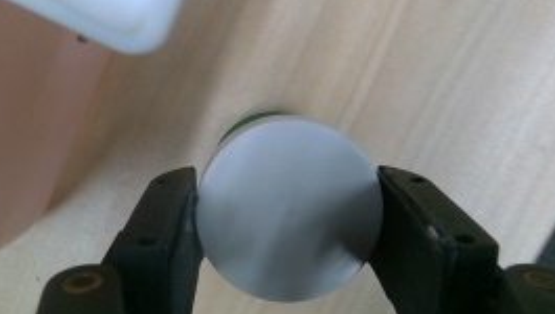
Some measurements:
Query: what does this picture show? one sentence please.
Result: it shows a close view from above of a round, light grey lid-like top between two black gripper fingers, with a pale wooden-looking surface below.
Query: Give the depth of the white-capped round green container seen at [287, 208] relative to the camera. No need to be exact.
Result: 93 millimetres
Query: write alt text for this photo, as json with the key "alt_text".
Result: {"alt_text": "top-down view of a black gripper's fingers on either side of a round, pale grey-topped object over a light wood-grain surface"}
Query: Checking: how far is the spot at pixel [95, 82] from my camera right now? No need to be exact.
Result: 144 millimetres
Query: The spot at pixel [13, 283] or the spot at pixel [354, 239]: which one is farther away from the camera?
Result: The spot at pixel [13, 283]
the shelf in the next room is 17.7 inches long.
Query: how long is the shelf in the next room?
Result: 17.7 inches
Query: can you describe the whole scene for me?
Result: a black two-fingered gripper is closed around, or right beside, a round object with a plain pale grey top and a bit of green showing at its edge. it's all over a light wood-grain surface. in the top left there's part of a white item with a rounded corner and a pinkish-tan area.
